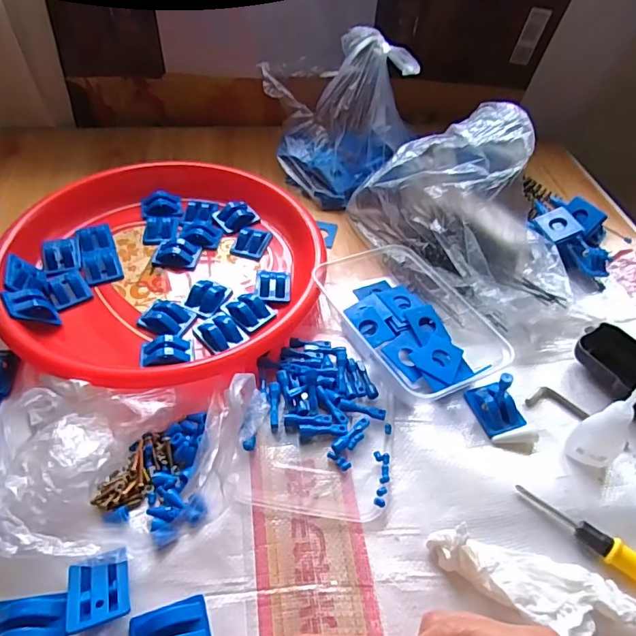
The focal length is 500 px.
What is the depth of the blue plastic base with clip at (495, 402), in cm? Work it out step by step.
Endpoints: (487, 385), (509, 432)
Physical size ≈ 4.1 cm
Size in the image = √((509 - 487)² + (432 - 385)²) = 52 px
Distance = focal length · physical size / size in the image = 500 · 4.1 / 52 = 39.4 cm
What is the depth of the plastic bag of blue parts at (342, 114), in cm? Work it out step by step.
Endpoints: (344, 34), (344, 209)
Physical size ≈ 20.3 cm
Size in the image = 209 - 34 = 175 px
Distance = focal length · physical size / size in the image = 500 · 20.3 / 175 = 58.0 cm
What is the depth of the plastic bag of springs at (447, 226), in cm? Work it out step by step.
Endpoints: (483, 102), (534, 323)
Physical size ≈ 22.3 cm
Size in the image = √((534 - 483)² + (323 - 102)²) = 227 px
Distance = focal length · physical size / size in the image = 500 · 22.3 / 227 = 49.1 cm
